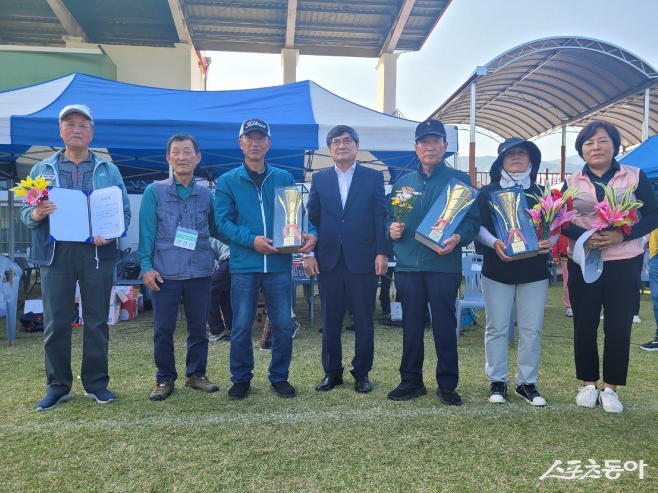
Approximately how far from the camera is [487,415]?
9.35 feet

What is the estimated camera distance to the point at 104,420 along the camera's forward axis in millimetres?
2788

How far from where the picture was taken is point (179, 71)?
51.2 feet

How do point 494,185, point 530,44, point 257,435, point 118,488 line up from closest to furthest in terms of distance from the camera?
point 118,488 → point 257,435 → point 494,185 → point 530,44

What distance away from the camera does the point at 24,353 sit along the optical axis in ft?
14.6

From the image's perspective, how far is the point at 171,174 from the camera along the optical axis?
12.7ft

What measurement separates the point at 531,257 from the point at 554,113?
14.3 meters

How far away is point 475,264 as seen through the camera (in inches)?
207

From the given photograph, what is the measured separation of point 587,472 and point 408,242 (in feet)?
5.48

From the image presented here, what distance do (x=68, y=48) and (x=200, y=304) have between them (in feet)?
43.6

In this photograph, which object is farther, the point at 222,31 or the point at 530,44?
the point at 222,31

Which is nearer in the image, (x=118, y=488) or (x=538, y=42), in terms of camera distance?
(x=118, y=488)

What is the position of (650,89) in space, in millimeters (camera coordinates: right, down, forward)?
(8304, -4048, 11384)

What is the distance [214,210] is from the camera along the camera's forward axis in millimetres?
3382

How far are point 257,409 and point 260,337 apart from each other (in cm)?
235

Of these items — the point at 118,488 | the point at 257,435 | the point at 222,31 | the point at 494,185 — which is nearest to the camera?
the point at 118,488

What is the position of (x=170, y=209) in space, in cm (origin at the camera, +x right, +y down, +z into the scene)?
(-117, -27, 324)

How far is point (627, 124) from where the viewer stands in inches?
608

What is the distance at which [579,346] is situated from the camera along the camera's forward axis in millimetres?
3060

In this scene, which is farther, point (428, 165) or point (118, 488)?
point (428, 165)

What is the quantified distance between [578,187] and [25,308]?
646 centimetres

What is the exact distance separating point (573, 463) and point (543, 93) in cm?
1428

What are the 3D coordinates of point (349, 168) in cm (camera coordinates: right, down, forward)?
(16, -60, 340)
